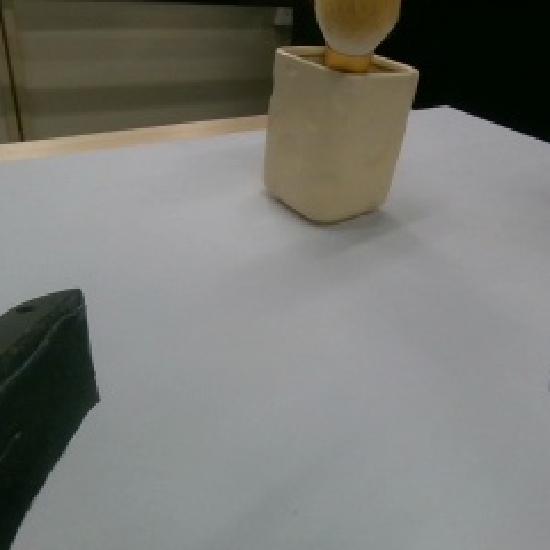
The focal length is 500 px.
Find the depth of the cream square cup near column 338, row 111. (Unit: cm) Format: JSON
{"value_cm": 31.5}

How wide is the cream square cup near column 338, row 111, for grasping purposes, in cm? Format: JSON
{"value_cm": 9.6}

